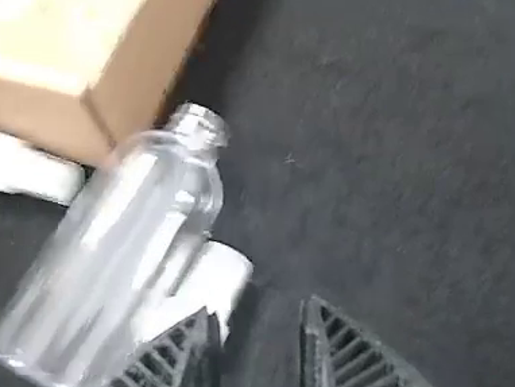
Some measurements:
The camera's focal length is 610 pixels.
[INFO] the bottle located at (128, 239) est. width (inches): 1.6
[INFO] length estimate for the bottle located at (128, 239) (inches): 3.9
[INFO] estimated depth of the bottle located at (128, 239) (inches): 7.4
